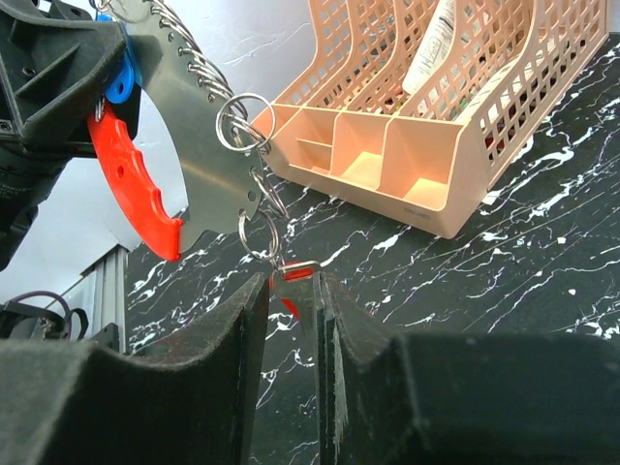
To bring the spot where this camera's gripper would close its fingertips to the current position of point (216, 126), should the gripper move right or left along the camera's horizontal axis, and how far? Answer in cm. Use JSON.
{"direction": "left", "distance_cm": 3.2}

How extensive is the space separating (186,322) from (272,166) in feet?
0.832

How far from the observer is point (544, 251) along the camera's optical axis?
31.2 cm

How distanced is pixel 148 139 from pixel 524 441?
2.300 ft

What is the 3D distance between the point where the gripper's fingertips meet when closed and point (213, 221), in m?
0.047

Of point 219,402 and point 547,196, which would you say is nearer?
point 219,402

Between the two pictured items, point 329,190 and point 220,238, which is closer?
point 329,190

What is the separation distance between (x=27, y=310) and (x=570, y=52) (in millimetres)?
650

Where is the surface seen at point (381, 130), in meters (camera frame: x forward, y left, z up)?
(0.417, -0.077, 0.116)

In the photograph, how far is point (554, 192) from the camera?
341 mm

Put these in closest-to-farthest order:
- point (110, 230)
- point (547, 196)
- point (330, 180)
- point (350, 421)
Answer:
point (350, 421) < point (547, 196) < point (330, 180) < point (110, 230)

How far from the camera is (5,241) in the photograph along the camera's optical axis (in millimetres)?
295

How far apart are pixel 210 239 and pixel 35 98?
0.388 m

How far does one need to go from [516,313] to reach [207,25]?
590mm

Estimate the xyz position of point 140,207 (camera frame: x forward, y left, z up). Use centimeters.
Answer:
(19.4, 8.7, 1.4)

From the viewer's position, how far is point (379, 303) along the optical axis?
1.180ft

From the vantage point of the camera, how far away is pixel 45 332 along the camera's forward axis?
417mm

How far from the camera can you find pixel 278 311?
41.8cm

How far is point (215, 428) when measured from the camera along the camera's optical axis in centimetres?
6.4

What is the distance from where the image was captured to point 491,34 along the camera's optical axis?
17.12 inches

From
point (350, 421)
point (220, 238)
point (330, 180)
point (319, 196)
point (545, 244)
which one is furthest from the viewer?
point (220, 238)

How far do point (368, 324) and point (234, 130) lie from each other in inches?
4.16

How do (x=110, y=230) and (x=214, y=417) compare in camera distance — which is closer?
(x=214, y=417)

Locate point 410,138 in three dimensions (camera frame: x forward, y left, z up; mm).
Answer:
(388, -101, 100)

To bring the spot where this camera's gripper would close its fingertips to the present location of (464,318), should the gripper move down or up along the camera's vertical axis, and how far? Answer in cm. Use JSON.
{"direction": "down", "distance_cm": 5.0}

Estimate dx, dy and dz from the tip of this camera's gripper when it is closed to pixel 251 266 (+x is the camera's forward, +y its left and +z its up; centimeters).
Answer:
(34.2, 6.8, -2.3)

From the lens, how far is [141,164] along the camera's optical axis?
0.652ft
